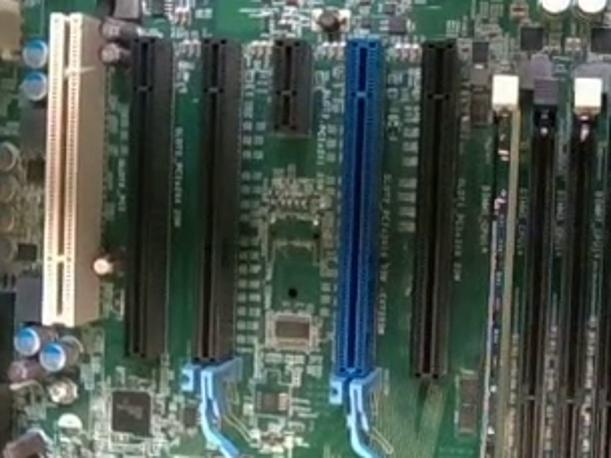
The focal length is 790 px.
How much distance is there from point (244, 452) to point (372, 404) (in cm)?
4.1

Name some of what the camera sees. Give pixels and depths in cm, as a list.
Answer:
- motherboard (288, 386): 23.0 cm

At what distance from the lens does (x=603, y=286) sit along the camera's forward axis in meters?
0.20

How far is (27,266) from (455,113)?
0.441 ft

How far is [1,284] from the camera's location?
0.823 ft

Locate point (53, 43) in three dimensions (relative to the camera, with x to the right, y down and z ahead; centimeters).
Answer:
(-6.8, -5.1, 22.7)

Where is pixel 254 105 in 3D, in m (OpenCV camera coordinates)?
(-0.014, -0.035, 0.228)

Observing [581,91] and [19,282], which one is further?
[19,282]

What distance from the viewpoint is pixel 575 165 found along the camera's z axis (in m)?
0.20

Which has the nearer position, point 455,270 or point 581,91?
point 581,91

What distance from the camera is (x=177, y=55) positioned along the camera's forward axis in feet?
0.77

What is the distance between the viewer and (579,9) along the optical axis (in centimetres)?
19.5

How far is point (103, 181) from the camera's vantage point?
23.8 cm

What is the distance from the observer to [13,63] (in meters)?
0.25

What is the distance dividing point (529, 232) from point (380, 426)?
69 mm

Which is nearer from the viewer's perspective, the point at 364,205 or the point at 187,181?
the point at 364,205

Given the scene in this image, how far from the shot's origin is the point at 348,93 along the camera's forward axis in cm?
21.2

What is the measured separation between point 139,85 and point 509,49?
0.10 metres
